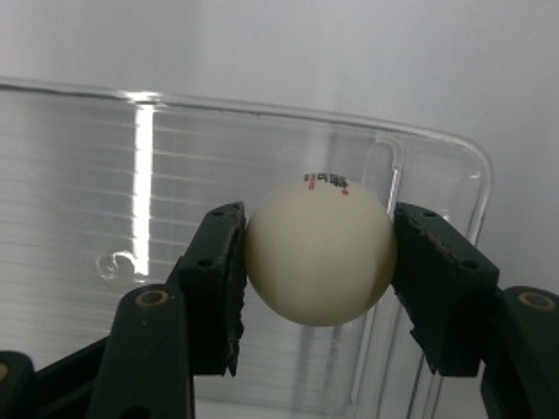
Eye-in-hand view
Q1. I need the actual distance from the spot at pixel (527, 183) to the spot at pixel (118, 139), not the on-screen one.
A1. My estimate is 0.189 meters.

Q2. Which is the more distant of the spot at pixel (157, 64) and the spot at pixel (22, 261)?
A2. The spot at pixel (22, 261), by depth.

Q3. quick q: the spot at pixel (435, 55) under 0.08 meters from the cam? Yes or no?
A3. No.

Q4. In terms of depth, which comes first from the camera: the spot at pixel (527, 183) or the spot at pixel (302, 361)?
A4. The spot at pixel (527, 183), by the look of it.

Q5. Estimate the camera's range to the spot at pixel (513, 34).
A5. I'd say 0.159 meters.

